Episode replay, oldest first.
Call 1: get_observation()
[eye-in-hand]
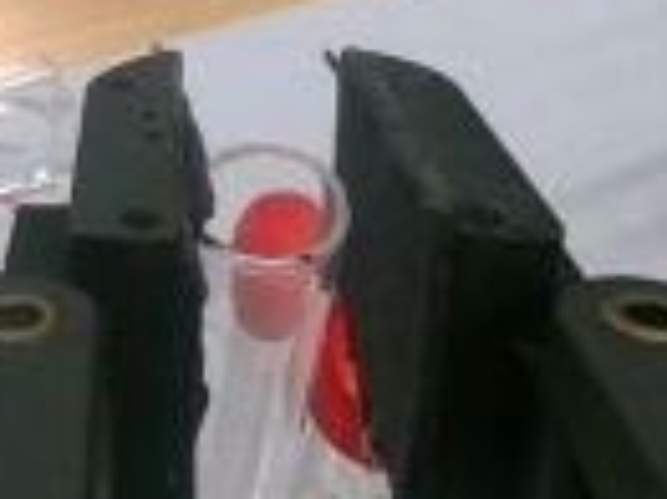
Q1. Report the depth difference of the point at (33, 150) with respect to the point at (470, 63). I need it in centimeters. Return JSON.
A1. {"value_cm": -16.7}

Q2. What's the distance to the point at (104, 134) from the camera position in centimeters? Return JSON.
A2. {"value_cm": 9.1}

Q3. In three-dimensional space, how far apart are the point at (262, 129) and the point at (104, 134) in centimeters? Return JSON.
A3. {"value_cm": 27.4}

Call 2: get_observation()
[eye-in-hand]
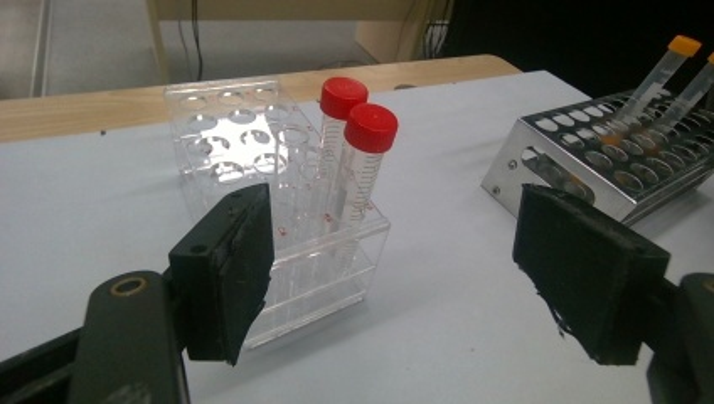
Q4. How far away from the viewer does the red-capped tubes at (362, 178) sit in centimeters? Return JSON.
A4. {"value_cm": 16.1}

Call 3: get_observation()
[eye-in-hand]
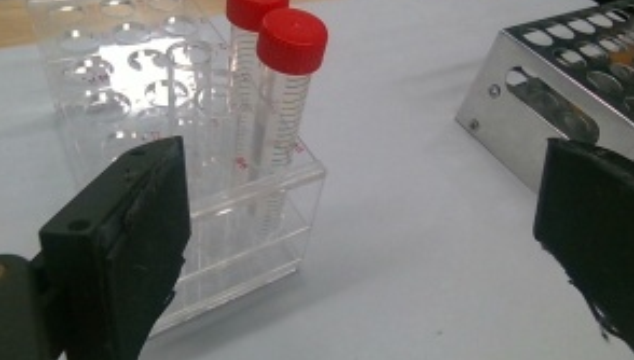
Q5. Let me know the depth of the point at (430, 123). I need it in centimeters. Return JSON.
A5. {"value_cm": 32.2}

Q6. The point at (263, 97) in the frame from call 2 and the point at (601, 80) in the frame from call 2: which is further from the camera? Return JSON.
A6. {"value": "point at (601, 80) in the frame from call 2"}

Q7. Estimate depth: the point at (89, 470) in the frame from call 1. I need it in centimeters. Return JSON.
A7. {"value_cm": 5.9}

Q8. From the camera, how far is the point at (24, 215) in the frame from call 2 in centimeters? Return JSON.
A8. {"value_cm": 23.2}

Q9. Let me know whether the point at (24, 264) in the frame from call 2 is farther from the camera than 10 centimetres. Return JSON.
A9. {"value": true}

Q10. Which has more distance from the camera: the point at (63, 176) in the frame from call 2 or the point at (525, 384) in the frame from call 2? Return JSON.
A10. {"value": "point at (63, 176) in the frame from call 2"}

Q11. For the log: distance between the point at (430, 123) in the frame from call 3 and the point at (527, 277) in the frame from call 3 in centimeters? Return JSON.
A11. {"value_cm": 11.9}

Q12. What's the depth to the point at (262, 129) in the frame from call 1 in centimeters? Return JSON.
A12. {"value_cm": 36.3}

